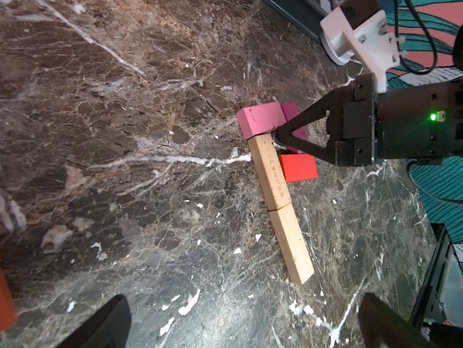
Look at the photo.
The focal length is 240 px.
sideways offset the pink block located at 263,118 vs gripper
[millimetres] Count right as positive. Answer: 23
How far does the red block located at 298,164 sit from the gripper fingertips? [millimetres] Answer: 201
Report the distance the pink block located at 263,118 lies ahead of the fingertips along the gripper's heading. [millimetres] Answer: 195
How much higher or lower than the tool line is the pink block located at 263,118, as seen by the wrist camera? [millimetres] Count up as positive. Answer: 21
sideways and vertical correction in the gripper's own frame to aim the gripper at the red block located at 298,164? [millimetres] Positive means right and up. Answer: (66, -29)
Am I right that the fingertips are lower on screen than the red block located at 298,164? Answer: yes
